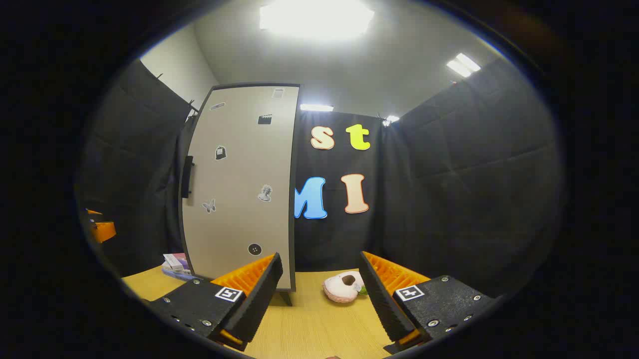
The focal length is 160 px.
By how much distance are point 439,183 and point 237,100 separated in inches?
36.83

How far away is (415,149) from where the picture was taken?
2.542 ft

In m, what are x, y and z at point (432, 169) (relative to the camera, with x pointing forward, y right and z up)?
(0.653, 0.554, 0.078)

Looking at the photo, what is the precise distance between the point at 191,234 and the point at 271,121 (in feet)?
1.65

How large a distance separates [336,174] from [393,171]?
0.43 meters

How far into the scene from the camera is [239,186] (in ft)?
1.38

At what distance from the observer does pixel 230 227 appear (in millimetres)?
402

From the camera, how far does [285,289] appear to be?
1.328ft

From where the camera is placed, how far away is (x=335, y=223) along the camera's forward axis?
1.14m

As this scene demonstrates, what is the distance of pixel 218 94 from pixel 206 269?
738 mm

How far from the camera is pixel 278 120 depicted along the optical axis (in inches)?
18.07

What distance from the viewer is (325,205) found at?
115.7cm

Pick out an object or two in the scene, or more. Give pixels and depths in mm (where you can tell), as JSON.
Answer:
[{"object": "table", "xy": [309, 324]}, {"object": "cabinet", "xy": [239, 189], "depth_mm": 419}]

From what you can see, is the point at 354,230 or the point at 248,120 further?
the point at 354,230

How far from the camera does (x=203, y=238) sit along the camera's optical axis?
0.38m

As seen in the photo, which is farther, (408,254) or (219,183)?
(408,254)

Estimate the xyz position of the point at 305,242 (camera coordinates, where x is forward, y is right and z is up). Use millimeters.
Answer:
(1099, -108, -497)

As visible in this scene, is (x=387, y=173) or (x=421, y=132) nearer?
(x=421, y=132)
